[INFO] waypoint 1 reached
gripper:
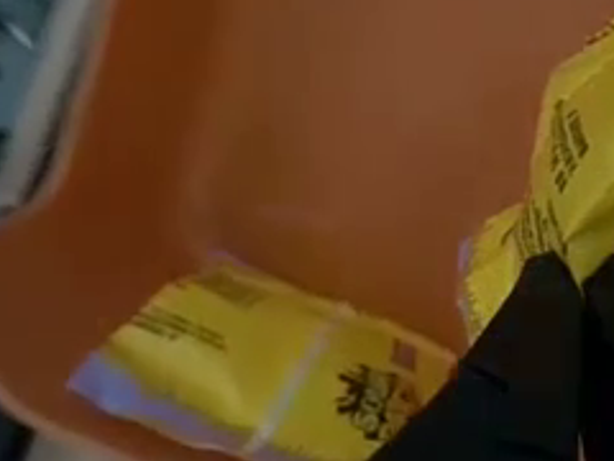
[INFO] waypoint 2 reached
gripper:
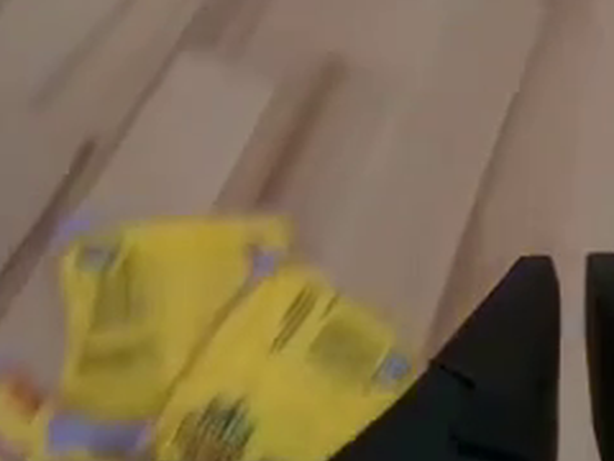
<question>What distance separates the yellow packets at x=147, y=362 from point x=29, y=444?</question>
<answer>4 cm</answer>
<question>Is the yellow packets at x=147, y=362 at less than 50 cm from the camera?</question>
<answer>Yes</answer>
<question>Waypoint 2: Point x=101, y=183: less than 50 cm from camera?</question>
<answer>Yes</answer>
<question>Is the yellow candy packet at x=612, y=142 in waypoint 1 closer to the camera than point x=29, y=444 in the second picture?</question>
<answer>Yes</answer>
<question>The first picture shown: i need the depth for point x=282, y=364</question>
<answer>20 cm</answer>
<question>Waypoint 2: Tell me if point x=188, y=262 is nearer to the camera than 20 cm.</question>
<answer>No</answer>
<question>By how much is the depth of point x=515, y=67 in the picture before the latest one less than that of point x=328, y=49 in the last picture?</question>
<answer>13 cm</answer>
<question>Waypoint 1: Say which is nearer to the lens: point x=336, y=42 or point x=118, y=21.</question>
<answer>Point x=118, y=21</answer>
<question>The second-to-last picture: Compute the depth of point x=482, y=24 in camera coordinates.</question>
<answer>22 cm</answer>
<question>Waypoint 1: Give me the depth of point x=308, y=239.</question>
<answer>25 cm</answer>
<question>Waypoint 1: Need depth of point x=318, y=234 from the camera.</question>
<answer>25 cm</answer>
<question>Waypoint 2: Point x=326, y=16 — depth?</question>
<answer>36 cm</answer>
